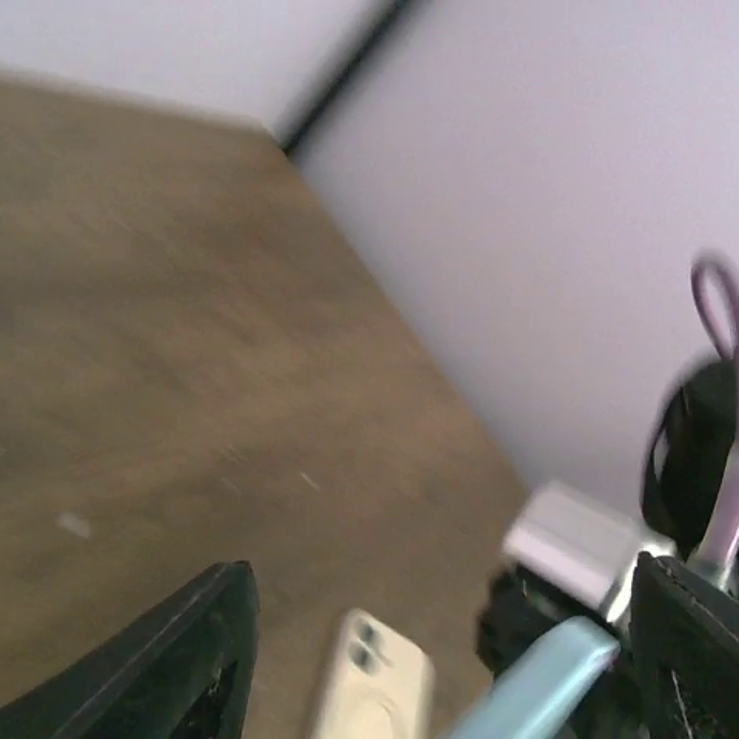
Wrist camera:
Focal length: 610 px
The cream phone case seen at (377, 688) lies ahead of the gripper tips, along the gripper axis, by 7.9 in.
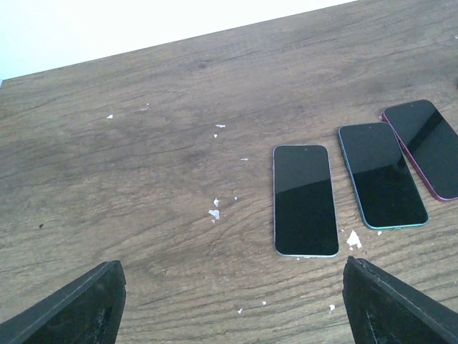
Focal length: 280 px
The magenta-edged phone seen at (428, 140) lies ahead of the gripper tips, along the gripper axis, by 10.8 in.
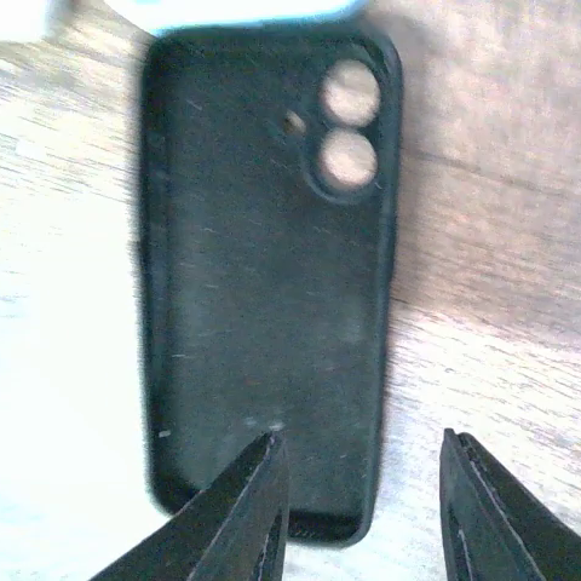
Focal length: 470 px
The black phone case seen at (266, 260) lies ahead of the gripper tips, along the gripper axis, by 2.4 in.
